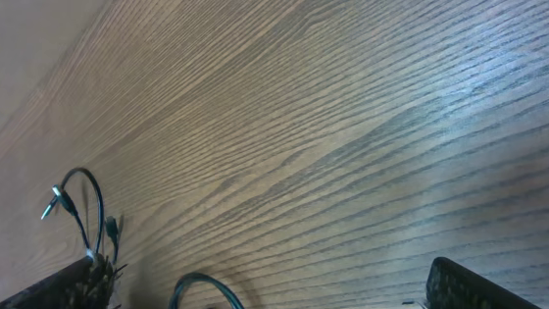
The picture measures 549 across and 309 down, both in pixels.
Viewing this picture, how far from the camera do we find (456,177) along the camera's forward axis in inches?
7.23

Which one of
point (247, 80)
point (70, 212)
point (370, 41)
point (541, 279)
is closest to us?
point (541, 279)

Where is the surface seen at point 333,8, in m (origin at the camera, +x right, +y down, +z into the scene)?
(0.041, -0.101, 0.219)

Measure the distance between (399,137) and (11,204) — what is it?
29.29 inches

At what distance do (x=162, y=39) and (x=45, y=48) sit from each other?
9.29 inches

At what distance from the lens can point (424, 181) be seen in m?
0.193

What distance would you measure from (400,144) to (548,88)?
0.077m

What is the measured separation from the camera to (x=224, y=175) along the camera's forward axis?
0.288 meters

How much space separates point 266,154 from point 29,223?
55.6cm

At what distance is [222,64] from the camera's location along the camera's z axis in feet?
0.924

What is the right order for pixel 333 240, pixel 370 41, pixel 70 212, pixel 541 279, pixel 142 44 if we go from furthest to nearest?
1. pixel 70 212
2. pixel 142 44
3. pixel 333 240
4. pixel 370 41
5. pixel 541 279

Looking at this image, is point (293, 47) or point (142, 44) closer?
point (293, 47)

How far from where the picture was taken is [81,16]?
1.308ft

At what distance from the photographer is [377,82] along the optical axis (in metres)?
0.206

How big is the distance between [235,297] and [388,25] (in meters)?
0.253

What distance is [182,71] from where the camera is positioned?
311 mm

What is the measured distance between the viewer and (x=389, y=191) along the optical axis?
20.6 cm

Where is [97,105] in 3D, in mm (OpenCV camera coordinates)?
(-229, -63, 408)

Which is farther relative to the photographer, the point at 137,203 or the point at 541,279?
the point at 137,203

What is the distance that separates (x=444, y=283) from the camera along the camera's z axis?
0.086 meters

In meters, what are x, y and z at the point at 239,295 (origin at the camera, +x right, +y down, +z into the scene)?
(-0.032, 0.128, 0.287)

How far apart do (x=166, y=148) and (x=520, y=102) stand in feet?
0.971
